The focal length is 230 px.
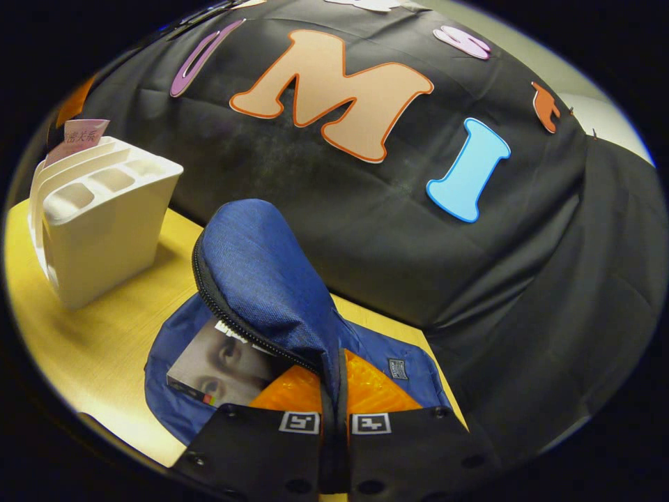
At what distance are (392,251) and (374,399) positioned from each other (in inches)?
17.87

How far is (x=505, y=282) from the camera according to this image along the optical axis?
1.821ft

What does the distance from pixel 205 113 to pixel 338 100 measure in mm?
313

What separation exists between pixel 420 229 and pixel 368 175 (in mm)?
184

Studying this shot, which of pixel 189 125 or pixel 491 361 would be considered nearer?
pixel 189 125

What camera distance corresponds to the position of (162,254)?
0.32 metres

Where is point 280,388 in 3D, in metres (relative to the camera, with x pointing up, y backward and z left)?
(-0.075, -0.086, 0.027)

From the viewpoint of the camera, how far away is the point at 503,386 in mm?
498

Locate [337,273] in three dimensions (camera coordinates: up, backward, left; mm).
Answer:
(-62, -534, -8)

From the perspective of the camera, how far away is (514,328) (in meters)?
0.57

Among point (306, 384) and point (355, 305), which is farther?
point (355, 305)

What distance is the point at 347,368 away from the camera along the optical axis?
107 millimetres

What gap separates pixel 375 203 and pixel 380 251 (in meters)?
0.13

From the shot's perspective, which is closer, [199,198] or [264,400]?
[264,400]

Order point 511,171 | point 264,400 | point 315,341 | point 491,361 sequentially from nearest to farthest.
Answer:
point 264,400, point 315,341, point 511,171, point 491,361

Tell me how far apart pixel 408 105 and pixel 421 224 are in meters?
0.32

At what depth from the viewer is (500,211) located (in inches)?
18.53

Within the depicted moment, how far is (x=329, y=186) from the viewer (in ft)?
1.49

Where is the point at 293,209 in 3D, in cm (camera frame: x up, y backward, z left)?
(10.3, -47.4, 9.1)

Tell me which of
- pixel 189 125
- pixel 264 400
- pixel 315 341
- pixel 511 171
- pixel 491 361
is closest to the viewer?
pixel 264 400

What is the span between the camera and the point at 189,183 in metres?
0.45

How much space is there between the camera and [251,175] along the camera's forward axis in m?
0.44

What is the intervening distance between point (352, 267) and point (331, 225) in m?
0.13
